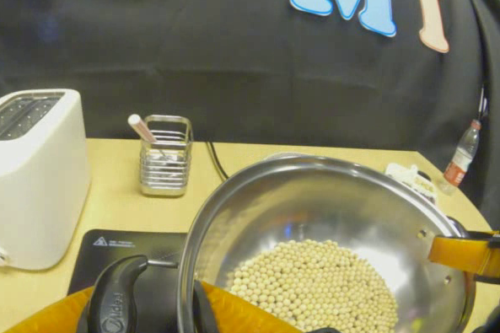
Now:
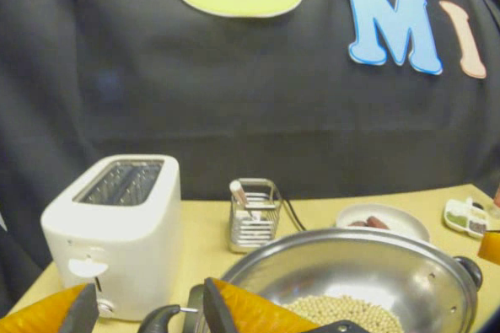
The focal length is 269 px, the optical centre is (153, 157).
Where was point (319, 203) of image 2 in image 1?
[245, 148]
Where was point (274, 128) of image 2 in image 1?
[197, 67]
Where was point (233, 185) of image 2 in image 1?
[132, 119]
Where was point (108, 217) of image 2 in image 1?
out of view
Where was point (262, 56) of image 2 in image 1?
out of view
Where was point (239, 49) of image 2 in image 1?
out of view
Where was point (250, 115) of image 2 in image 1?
[171, 52]
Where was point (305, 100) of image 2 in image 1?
[234, 41]
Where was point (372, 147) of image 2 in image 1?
[307, 97]
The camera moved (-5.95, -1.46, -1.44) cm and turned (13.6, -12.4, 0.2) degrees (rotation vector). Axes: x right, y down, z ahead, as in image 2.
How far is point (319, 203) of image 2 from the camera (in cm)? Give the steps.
Match in image 1: (245, 148)
Lens distortion: too large to triangulate
Estimated depth ≈ 51.9 cm
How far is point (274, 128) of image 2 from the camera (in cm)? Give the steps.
Match in image 1: (197, 67)
Lens distortion: too large to triangulate
Estimated depth ≈ 55.8 cm
